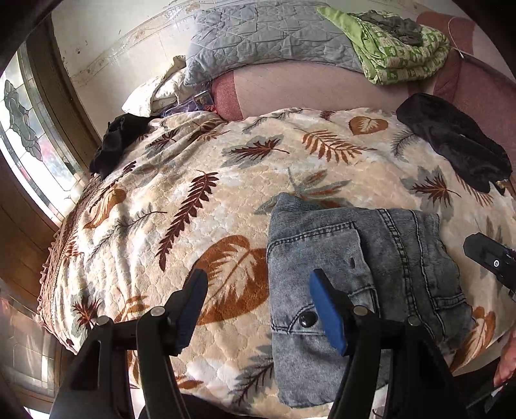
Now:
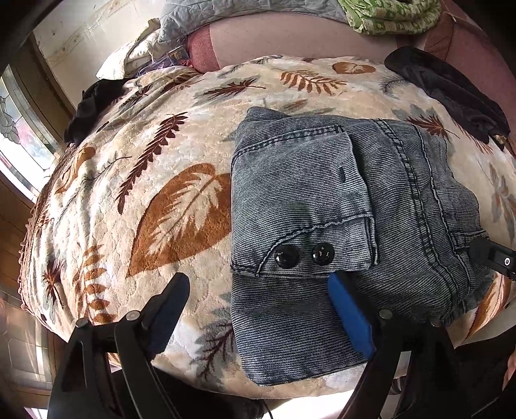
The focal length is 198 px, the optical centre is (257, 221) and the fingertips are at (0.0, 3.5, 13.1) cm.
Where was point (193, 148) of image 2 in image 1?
[228, 217]
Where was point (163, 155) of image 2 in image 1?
[199, 219]
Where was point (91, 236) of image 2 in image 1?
[133, 285]
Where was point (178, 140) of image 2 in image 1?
[212, 204]
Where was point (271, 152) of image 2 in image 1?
[302, 246]
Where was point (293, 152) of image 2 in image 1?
[318, 247]
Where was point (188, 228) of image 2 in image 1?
[230, 295]
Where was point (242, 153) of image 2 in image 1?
[279, 244]
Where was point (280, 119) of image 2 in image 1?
[307, 214]
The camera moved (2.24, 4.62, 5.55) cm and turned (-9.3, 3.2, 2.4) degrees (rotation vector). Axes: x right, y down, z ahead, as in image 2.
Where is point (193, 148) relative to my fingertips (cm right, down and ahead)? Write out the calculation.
Same point in image 1: (228, 217)
Lens distortion: too large to triangulate
Depth by eye: about 24.9 cm
Right of the camera: about -8.7 cm
Down from the camera: about -10.0 cm
From the fingertips = (right, down, depth) - fingertips = (-8.7, -10.0, 24.9) - (0.0, 3.5, 13.1) = (-8.7, -13.5, 11.8) cm
If I closed now, would that point be between the fingertips? no
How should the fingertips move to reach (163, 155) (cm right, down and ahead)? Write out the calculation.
Same point in image 1: (199, 219)
Lens distortion: too large to triangulate
Depth by eye: about 25.6 cm
Right of the camera: about -13.7 cm
Down from the camera: about -9.7 cm
From the fingertips = (right, down, depth) - fingertips = (-13.7, -9.7, 25.6) - (0.0, 3.5, 13.1) = (-13.7, -13.2, 12.5) cm
If I closed now, would that point be between the fingertips? no
